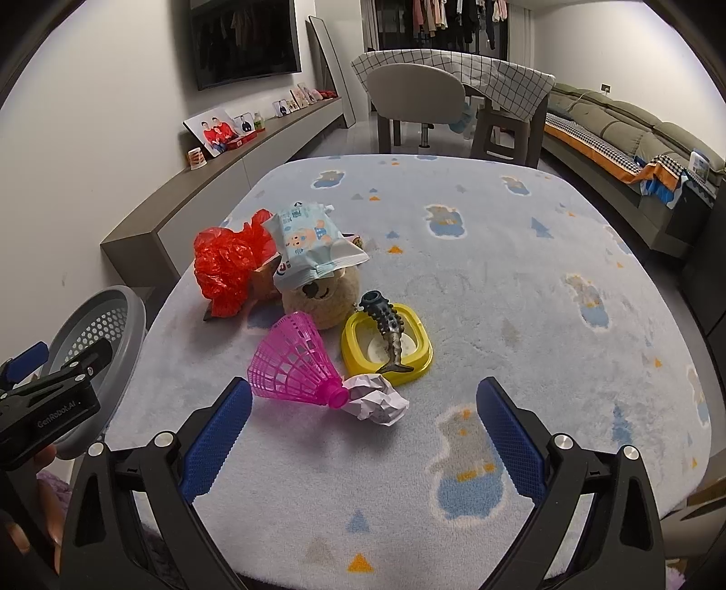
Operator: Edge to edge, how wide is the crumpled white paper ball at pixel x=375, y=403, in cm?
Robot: 3.9 cm
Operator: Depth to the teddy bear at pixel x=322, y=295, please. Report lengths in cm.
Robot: 22.1 cm
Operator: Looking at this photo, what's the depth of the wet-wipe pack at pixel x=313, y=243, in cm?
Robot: 20.6 cm
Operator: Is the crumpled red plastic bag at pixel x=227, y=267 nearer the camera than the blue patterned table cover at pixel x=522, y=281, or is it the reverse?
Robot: the crumpled red plastic bag
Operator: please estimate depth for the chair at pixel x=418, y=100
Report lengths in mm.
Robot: 744 mm
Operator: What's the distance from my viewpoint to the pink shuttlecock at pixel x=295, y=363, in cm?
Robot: 17.2 cm
